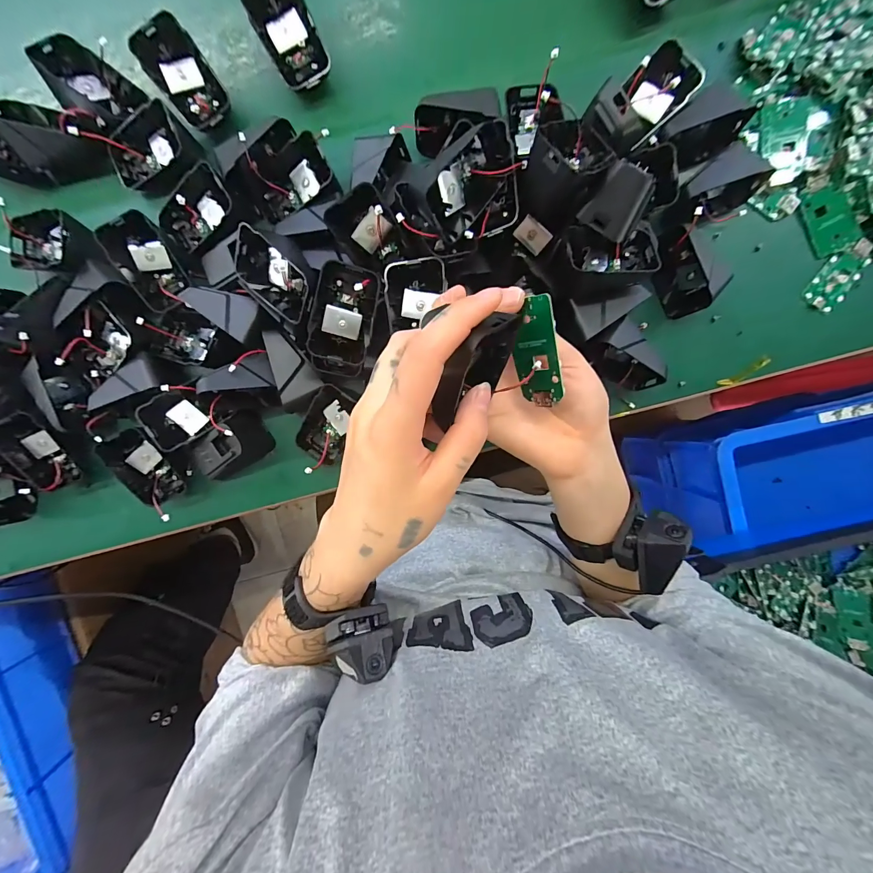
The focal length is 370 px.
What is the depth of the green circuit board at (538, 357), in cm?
21.0
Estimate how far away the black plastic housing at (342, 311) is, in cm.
28.6
